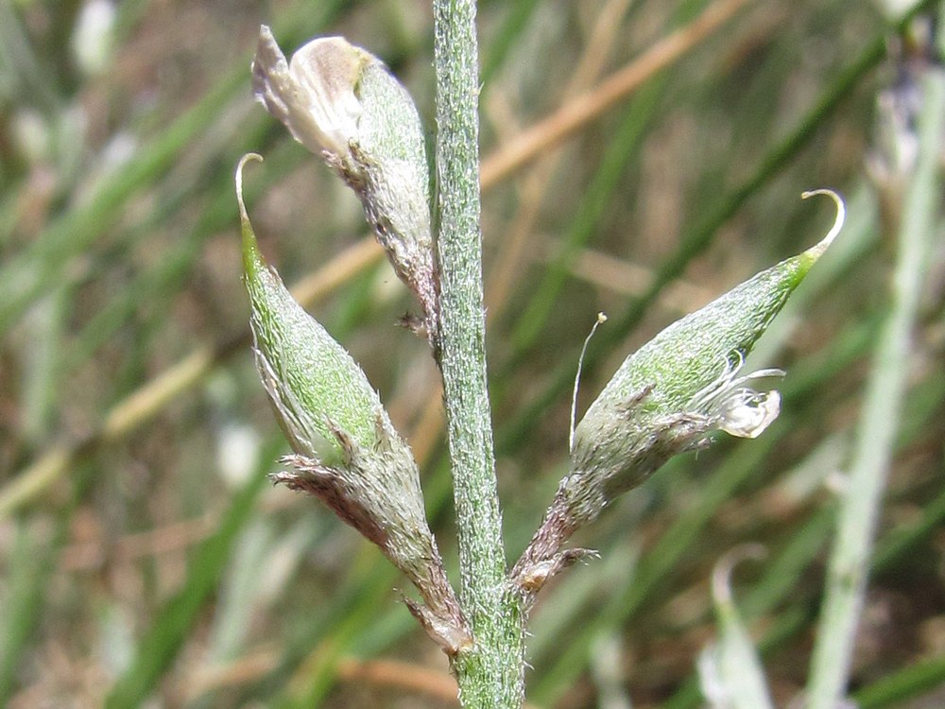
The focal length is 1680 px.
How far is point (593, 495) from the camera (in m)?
0.045
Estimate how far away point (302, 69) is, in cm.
4.8
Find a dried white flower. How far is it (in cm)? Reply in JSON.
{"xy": [312, 90], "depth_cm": 4.8}
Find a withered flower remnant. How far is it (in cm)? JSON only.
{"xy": [360, 145], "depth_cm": 4.7}
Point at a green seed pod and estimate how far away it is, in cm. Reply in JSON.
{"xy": [342, 438], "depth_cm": 4.4}
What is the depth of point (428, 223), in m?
0.047
